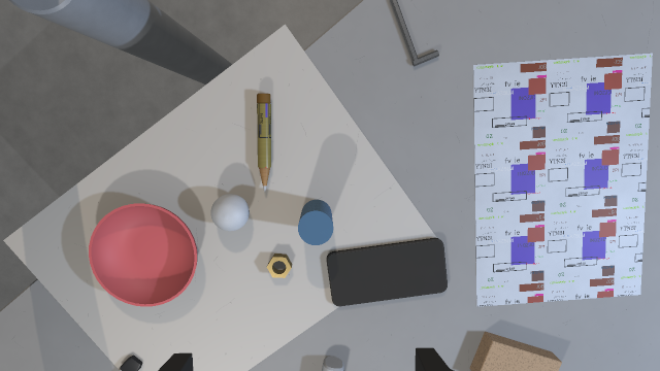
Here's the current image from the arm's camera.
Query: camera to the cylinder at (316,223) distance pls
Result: Roughly 39cm from the viewpoint.
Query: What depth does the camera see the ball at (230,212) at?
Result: Roughly 42cm.
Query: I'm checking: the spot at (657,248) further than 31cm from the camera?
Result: yes
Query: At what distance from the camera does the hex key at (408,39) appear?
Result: 43cm, roughly.
